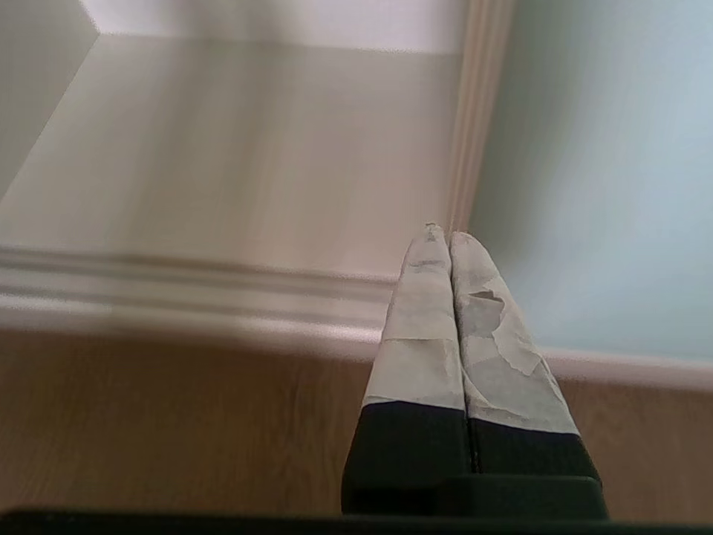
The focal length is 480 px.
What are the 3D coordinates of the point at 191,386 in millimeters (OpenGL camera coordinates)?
(-233, -171, -705)

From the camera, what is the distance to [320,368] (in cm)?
70.3

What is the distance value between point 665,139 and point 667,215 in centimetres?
8.7

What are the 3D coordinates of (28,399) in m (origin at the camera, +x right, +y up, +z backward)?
(-0.461, -0.186, -0.713)

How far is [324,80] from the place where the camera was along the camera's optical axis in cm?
85.3

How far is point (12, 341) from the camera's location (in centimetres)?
75.5

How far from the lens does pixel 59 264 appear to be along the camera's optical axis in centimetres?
73.0

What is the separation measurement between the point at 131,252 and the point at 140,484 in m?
0.321

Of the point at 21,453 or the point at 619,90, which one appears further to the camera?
the point at 21,453

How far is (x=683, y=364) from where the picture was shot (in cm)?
58.9

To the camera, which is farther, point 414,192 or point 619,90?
point 414,192

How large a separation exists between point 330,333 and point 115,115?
0.548 m

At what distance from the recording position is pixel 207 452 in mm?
663

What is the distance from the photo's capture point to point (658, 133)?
0.274 meters

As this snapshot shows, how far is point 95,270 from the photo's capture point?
722mm

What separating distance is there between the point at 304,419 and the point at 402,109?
1.711 ft
